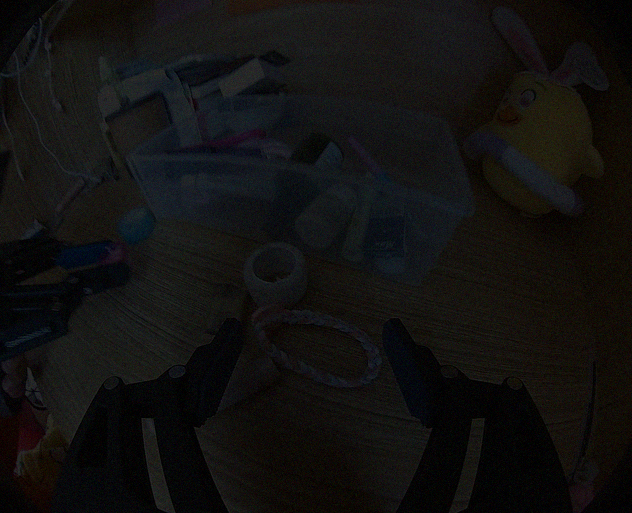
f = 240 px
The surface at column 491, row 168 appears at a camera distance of 8 in.
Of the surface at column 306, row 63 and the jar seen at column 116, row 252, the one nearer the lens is the jar seen at column 116, row 252.
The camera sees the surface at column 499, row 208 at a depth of 8 in.
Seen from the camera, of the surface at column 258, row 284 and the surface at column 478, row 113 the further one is the surface at column 478, row 113.
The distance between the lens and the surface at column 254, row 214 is 6 in.
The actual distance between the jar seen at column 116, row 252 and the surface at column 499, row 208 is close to 15 in.
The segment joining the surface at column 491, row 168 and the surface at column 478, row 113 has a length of 5 in.
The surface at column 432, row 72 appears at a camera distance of 9 in.
